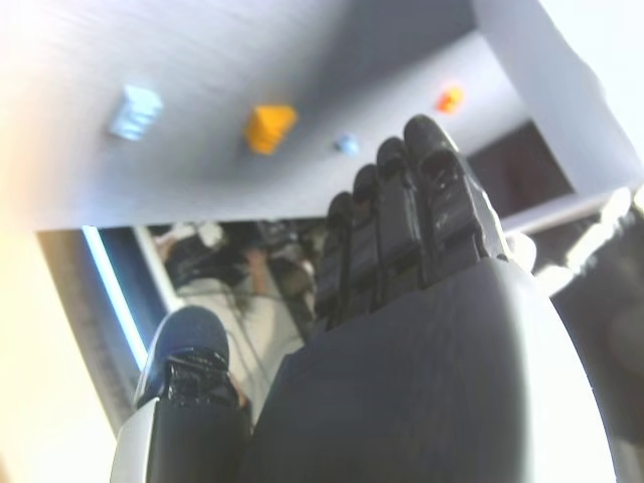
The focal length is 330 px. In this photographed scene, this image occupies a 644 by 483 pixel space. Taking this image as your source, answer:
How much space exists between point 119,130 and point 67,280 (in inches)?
15.05

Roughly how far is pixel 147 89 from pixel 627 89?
22.5 cm

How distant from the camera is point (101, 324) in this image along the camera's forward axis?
1.500ft

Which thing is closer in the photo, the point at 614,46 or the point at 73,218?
the point at 614,46

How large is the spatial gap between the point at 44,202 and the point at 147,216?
0.094 meters

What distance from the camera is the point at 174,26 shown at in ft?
0.525

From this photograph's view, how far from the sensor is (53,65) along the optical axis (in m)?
0.149

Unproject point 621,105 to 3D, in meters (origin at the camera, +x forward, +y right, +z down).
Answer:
(0.113, 0.096, -0.053)

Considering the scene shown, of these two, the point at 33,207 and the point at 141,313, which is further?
the point at 141,313

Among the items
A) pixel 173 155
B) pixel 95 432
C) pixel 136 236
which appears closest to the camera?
pixel 173 155

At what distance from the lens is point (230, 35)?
0.589ft

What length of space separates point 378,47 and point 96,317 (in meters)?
0.489

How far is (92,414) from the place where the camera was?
41.1 centimetres

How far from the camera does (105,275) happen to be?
0.488 meters

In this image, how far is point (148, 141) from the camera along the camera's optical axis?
0.750 feet

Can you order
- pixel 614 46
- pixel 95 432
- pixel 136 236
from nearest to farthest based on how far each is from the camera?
1. pixel 614 46
2. pixel 95 432
3. pixel 136 236

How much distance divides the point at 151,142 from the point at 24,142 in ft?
0.225

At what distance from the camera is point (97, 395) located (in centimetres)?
42.1

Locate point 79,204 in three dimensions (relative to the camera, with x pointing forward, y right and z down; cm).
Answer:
(25.8, -20.8, -4.1)

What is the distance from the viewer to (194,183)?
30.9 cm

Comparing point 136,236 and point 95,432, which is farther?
point 136,236

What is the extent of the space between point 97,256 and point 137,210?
0.852 ft

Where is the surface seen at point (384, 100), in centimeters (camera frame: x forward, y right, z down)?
(32.6, 4.0, -15.5)
